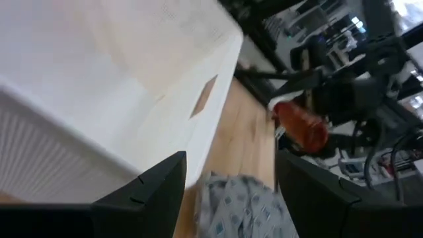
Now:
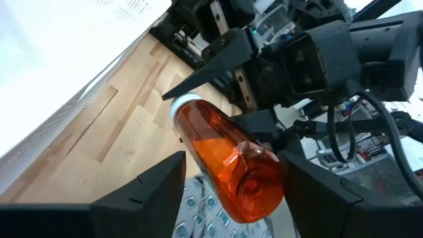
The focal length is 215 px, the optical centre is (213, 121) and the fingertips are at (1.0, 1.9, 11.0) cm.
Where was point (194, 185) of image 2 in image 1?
[241, 183]
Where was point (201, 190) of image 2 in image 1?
[246, 188]
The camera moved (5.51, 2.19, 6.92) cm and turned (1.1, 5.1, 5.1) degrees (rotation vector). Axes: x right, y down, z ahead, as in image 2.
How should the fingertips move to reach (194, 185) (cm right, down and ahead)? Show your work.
In image 1: (241, 183)
Lens distortion: small
With the camera's turn undone = (241, 183) rotated by (-1.1, -5.1, -5.1) degrees = (227, 185)
Parallax in x = 227 - 194 = 33 px
Pixels from centre = 227 - 213 = 14 px
Depth = (focal length * move right - pixels from centre * move ahead) / parallax = (215 * 5.51 - 14 * 6.92) / 33 = (1184.65 - 96.88) / 33 = 1087.77 / 33 = 33.0 cm
Right of the camera = (x - centre x) * depth / focal length = (194 - 213) * 33.0 / 215 = -2.9 cm
Down from the camera = (y - centre y) * depth / focal length = (185 - 121) * 33.0 / 215 = 9.8 cm
Offset = (right, down, depth) - fingertips = (-2.9, 9.8, 33.0) - (1.0, 1.9, 11.0) = (-3.9, 7.9, 22.0) cm
Between the fingers? no
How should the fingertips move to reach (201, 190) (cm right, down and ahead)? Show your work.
In image 1: (246, 188)
Lens distortion: small
With the camera's turn undone = (246, 188) rotated by (-1.1, -5.1, -5.1) degrees = (233, 189)
Parallax in x = 233 - 201 = 32 px
Pixels from centre = 233 - 213 = 20 px
Depth = (focal length * move right - pixels from centre * move ahead) / parallax = (215 * 5.51 - 20 * 6.92) / 32 = (1184.65 - 138.4) / 32 = 1046.25 / 32 = 32.7 cm
Right of the camera ~ -1.8 cm
Down from the camera ~ 10.7 cm
Offset = (right, down, depth) - fingertips = (-1.8, 10.7, 32.7) - (1.0, 1.9, 11.0) = (-2.8, 8.8, 21.7) cm
Between the fingers? no
